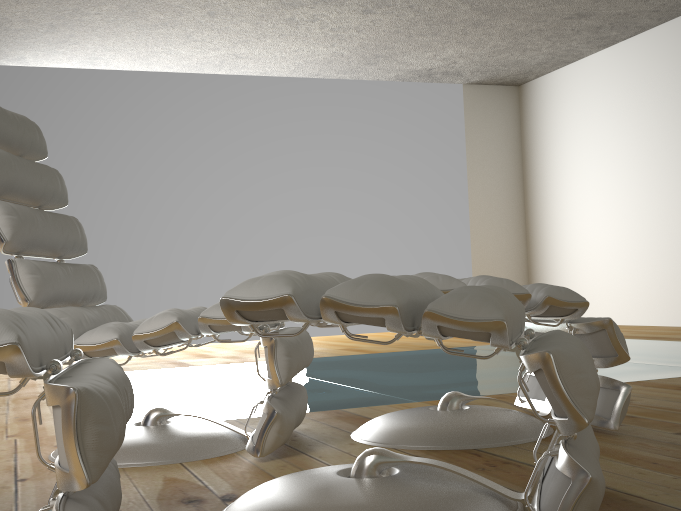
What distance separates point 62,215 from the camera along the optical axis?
254cm

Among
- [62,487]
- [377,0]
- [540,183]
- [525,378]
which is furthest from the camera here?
[540,183]

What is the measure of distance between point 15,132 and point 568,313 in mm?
1585

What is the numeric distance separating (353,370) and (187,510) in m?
2.87

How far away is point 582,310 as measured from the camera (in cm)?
226

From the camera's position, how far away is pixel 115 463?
1.54 metres

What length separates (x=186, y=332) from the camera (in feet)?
7.04

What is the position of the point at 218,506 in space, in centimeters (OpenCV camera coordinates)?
(-23, 48, 168)

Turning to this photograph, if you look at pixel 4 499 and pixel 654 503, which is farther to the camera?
pixel 4 499

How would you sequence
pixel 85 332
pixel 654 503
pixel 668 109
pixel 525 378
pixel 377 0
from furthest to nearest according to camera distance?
pixel 668 109 → pixel 377 0 → pixel 525 378 → pixel 85 332 → pixel 654 503

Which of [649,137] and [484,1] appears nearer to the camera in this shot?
[484,1]

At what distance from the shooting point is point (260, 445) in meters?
2.09

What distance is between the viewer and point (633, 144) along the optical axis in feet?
25.0

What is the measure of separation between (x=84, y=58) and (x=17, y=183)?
5406 millimetres

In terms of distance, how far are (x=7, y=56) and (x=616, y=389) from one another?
631cm

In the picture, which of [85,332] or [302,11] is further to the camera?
[302,11]

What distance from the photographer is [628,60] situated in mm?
7656

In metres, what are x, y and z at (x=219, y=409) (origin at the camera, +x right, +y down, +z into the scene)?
(-0.43, 0.55, 3.15)

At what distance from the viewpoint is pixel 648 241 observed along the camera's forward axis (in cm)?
747

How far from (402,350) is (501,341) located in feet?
14.9

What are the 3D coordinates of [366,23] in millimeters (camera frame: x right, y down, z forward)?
(198, -1774, 6830)

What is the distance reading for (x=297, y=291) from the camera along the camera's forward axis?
1.40 metres

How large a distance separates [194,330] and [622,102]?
20.9 ft
